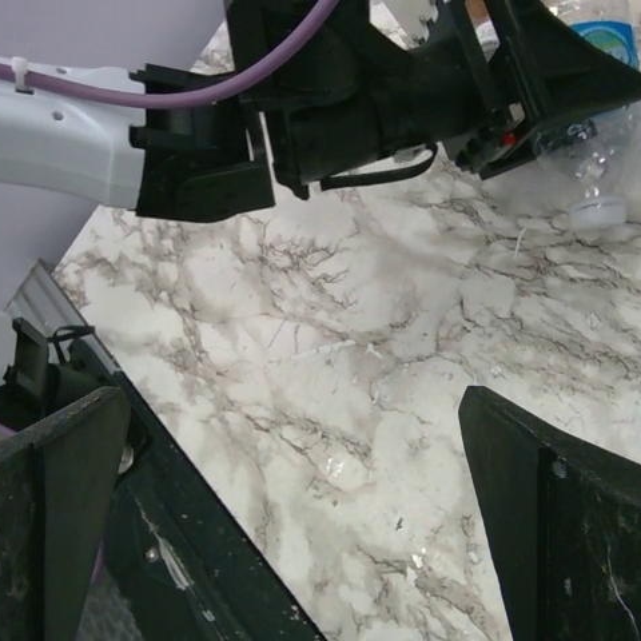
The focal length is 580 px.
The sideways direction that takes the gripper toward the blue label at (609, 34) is right.
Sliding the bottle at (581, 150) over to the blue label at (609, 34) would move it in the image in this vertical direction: up.
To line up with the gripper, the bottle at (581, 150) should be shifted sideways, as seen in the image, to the left.
